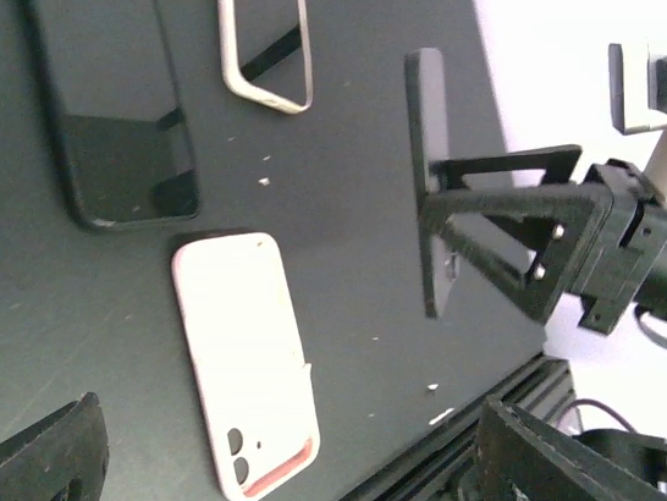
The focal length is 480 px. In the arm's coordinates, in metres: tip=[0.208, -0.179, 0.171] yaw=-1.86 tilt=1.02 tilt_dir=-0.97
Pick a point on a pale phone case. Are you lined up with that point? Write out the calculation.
Pale phone case: at (253, 374)
Spot straight below the gripper: (25, 409)
Error right in the image ≈ 0.127 m
Error up in the image ≈ 0.020 m
Image right, in the arm's axes = (cos(yaw), sin(yaw)) = (cos(-1.86), sin(-1.86)) = (-0.285, -0.958)
Image up, in the arm's axes = (-sin(yaw), cos(yaw)) = (0.958, -0.285)
Move = error right × image right + error up × image up = 0.127 × (-0.285, -0.958) + 0.020 × (0.958, -0.285) = (-0.017, -0.127) m
Target = tip + move = (0.208, -0.179) + (-0.017, -0.127) = (0.191, -0.306) m
Length of the move = √((-0.017)² + (-0.127)²) = 0.128 m
Lined up (within 0.02 m)? 0.128 ≥ 0.02, so no
